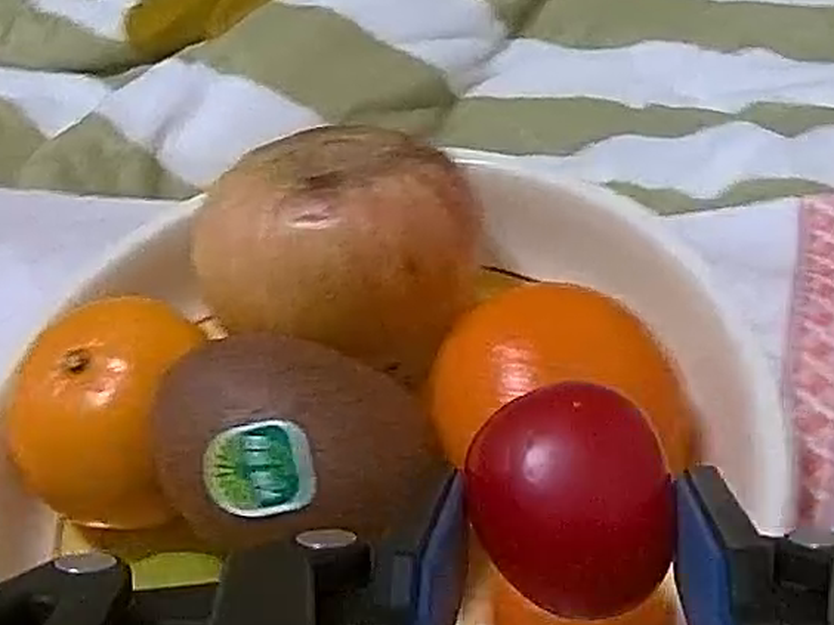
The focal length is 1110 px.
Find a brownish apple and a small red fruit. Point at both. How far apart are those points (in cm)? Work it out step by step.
Brownish apple: at (334, 246), depth ≈ 25.0 cm
Small red fruit: at (571, 497), depth ≈ 13.5 cm
Difference in the image plane ≈ 6.2 cm
Depth difference = 25.0 - 13.5 = 11.5 cm
Distance = √(difference in the image plane² + depth difference²) = √(6.2² + 11.5²) = 13.1 cm
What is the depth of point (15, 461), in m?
0.246
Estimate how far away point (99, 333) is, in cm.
24.5
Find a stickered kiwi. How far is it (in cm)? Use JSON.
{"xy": [290, 438], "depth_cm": 21.4}
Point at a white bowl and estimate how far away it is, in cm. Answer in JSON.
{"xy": [732, 370], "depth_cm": 25.4}
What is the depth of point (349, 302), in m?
0.251
